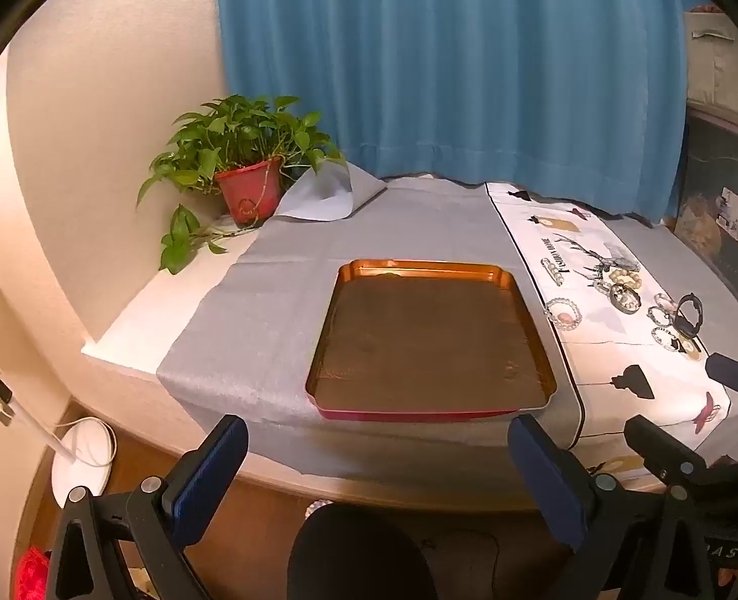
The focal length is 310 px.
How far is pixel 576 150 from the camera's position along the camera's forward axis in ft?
1.938

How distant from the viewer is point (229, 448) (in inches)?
3.44

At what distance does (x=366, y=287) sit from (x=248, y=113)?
460 millimetres

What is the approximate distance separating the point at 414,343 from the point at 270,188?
47.4 cm

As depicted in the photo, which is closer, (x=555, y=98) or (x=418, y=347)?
(x=418, y=347)

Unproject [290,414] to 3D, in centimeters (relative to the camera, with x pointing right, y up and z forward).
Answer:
(-8.2, -11.7, 30.0)

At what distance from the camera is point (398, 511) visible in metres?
0.617

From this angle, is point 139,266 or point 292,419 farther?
point 139,266

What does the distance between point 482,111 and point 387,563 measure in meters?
0.841

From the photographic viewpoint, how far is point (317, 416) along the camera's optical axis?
290mm

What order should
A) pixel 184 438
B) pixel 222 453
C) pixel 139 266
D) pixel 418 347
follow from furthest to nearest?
pixel 184 438
pixel 139 266
pixel 418 347
pixel 222 453

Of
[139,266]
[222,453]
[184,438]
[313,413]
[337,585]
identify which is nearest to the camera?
[222,453]

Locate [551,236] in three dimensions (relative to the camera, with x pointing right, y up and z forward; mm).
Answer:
(375, 138, 555)

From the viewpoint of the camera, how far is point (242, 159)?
57.5 cm

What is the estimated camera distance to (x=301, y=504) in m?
0.676

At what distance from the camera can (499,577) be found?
44.7 cm

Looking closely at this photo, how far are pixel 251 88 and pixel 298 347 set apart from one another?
29.80 inches

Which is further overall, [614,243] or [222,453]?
[614,243]

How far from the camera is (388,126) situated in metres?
0.680

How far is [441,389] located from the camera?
0.974 feet

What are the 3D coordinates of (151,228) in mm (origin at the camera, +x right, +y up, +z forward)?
(-450, 158, 519)

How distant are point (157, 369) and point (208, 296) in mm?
154

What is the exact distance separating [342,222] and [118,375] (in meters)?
0.519
